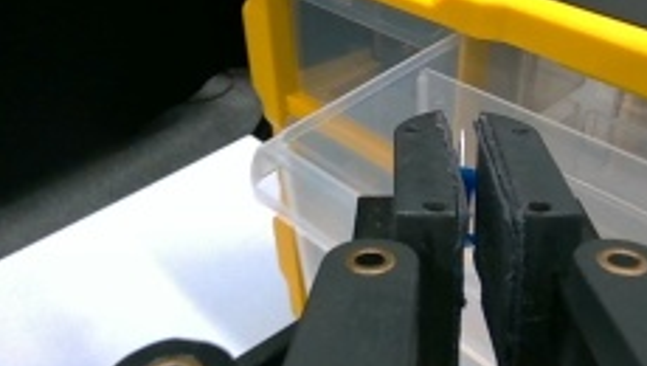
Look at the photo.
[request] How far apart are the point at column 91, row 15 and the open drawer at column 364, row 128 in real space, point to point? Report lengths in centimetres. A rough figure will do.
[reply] 140 centimetres
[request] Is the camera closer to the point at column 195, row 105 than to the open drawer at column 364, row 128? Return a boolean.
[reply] false
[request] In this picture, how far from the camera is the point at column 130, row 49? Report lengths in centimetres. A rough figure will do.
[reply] Roughly 157 centimetres from the viewpoint.
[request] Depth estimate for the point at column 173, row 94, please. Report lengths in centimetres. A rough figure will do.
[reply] 174 centimetres from the camera.
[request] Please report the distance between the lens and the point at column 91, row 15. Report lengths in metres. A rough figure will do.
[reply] It's 1.45 metres away.
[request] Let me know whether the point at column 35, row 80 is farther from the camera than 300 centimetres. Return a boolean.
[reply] false
